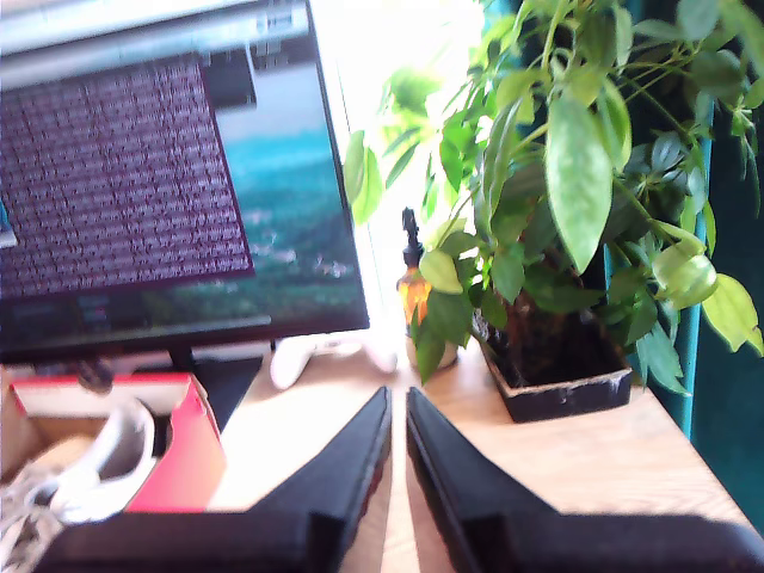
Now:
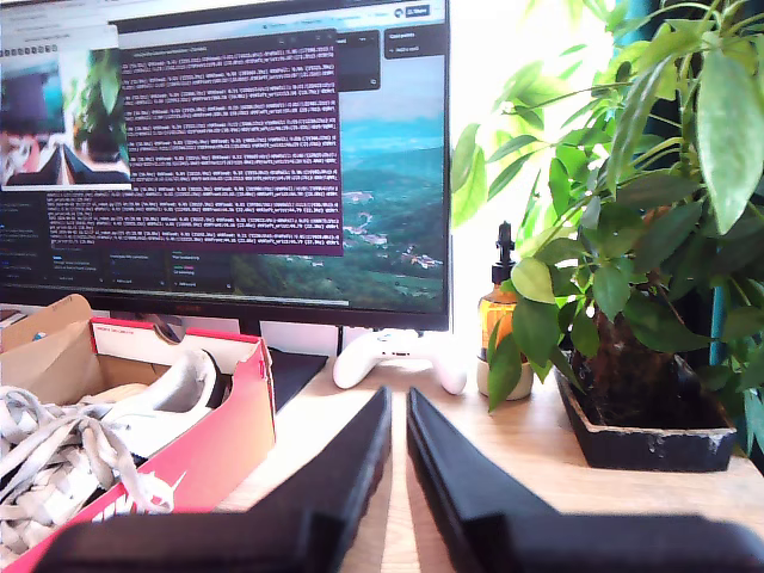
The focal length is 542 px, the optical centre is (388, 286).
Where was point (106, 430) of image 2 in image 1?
[59, 517]
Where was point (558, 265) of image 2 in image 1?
[459, 256]
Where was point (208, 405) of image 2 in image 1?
[153, 454]
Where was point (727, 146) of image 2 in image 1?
[576, 191]
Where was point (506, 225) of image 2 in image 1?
[409, 210]
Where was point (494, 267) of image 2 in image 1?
[405, 253]
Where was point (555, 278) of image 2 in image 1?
[459, 268]
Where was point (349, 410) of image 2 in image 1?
[293, 410]
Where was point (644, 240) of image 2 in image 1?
[529, 227]
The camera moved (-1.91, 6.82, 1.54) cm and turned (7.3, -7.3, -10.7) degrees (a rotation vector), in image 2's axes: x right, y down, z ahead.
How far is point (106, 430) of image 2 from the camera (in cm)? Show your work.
Match in image 1: (59, 517)
Lens distortion: small
Without the rotation = (59, 517) rotated by (-7.3, 7.3, 10.7) degrees = (90, 523)
Disparity in y = 523 − 430 = 93 px
Pixels from centre = 523 − 286 = 237 px
Depth = (focal length × move down − pixels from centre × move ahead) ÷ disparity = (542 × 6.82 − 237 × 1.54) ÷ 93 = (3696.44 − 364.98) ÷ 93 = 3331.46 ÷ 93 = 35.8 cm
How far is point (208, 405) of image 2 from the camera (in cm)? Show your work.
Match in image 1: (153, 454)
Lens distortion: small
Without the rotation = (153, 454) rotated by (-7.3, 7.3, 10.7) degrees = (190, 481)
Disparity in y = 481 − 405 = 76 px
Pixels from centre = 481 − 286 = 195 px
Depth = (focal length × move down − pixels from centre × move ahead) ÷ disparity = (542 × 6.82 − 195 × 1.54) ÷ 76 = (3696.44 − 300.3) ÷ 76 = 3396.14 ÷ 76 = 44.7 cm
